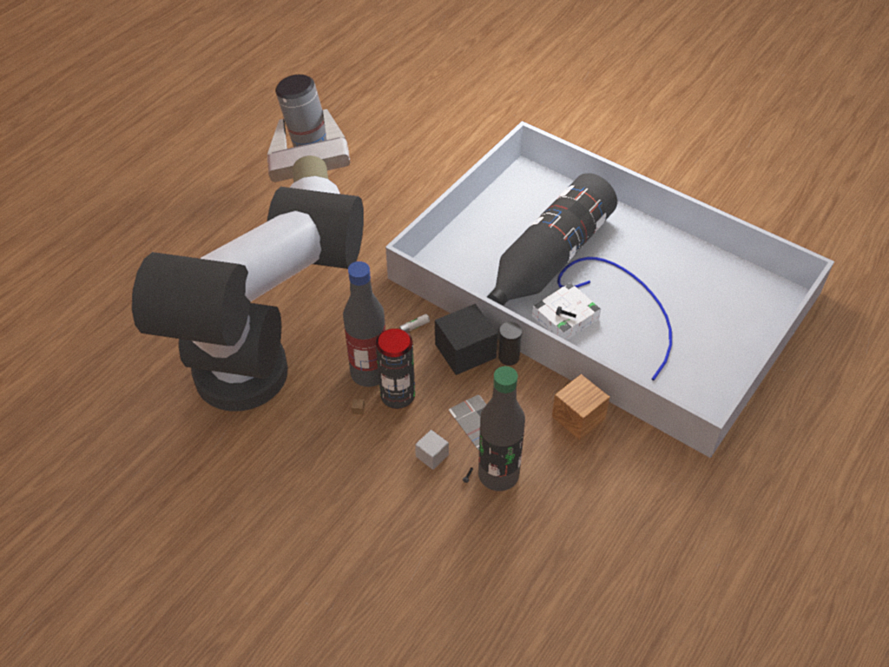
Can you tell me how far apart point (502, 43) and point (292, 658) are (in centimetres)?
136.9

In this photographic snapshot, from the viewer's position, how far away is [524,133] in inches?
71.33

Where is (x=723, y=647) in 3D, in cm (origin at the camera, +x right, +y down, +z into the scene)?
(35.4, 39.8, 125.0)

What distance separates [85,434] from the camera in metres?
1.461

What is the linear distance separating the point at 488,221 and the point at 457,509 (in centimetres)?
57.9

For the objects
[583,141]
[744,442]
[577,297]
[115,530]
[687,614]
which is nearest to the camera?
[687,614]

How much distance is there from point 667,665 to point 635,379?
0.399 meters

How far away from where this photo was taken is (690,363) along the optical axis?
153.8 centimetres

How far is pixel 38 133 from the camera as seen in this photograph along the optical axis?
190.9 centimetres

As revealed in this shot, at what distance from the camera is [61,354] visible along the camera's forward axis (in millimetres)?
1558

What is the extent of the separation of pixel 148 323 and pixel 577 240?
0.718 metres

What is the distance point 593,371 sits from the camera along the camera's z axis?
147.1cm

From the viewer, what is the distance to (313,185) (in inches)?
57.95

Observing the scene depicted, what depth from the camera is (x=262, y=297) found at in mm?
1634

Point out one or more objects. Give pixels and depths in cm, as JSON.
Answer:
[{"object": "cube", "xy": [431, 449], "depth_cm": 140.2}]

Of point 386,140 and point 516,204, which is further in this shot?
point 386,140

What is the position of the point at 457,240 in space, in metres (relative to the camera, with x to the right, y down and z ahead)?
(0.022, -0.162, 1.713)

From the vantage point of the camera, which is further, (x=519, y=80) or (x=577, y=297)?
(x=519, y=80)
